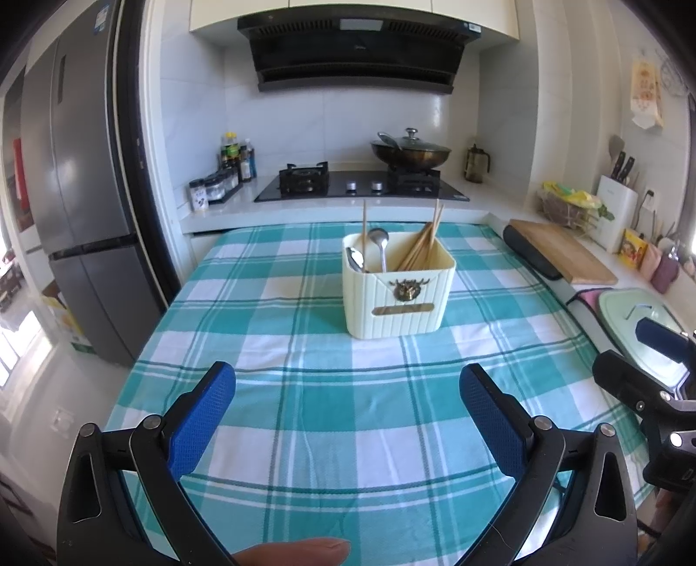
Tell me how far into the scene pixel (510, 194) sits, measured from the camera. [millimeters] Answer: Around 927 millimeters.
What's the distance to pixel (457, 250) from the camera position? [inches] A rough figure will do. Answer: 26 inches.
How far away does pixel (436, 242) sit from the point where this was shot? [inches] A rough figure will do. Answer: Pixel (436, 242) sits about 17 inches away.
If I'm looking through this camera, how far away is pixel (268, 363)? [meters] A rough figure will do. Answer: 0.38 meters from the camera.
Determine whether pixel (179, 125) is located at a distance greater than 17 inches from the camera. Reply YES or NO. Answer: YES
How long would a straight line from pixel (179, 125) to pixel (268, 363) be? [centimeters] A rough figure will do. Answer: Around 84 centimeters.
